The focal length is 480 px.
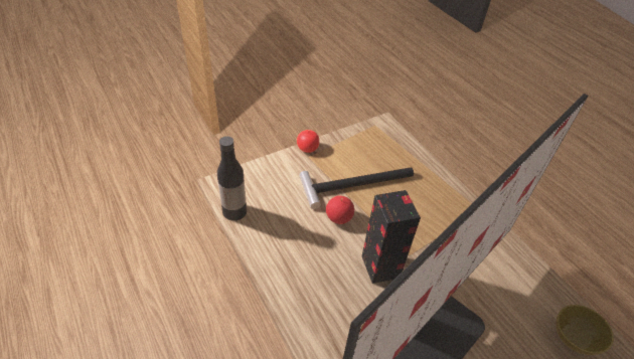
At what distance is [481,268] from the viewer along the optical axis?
1.089 m

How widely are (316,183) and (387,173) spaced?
188mm

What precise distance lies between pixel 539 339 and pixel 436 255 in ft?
1.747

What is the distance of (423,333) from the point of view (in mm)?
962

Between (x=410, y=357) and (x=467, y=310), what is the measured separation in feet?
0.556

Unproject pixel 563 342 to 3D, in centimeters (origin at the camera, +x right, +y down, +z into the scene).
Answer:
(49.1, 32.6, 97.8)

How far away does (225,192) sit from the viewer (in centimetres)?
107.1

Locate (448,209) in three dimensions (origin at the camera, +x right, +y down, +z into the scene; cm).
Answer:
(32.3, 7.5, 120.4)

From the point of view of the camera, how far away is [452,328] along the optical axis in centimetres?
97.3

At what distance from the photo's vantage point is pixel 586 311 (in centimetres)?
99.2

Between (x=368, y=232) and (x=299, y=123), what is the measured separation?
6.032 ft

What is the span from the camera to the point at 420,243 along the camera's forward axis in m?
1.126

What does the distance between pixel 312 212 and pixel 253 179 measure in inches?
7.38

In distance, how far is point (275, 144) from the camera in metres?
2.652

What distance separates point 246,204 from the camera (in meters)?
1.141

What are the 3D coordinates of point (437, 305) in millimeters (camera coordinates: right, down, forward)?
(214, 225, 862)

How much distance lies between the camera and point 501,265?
43.21 inches
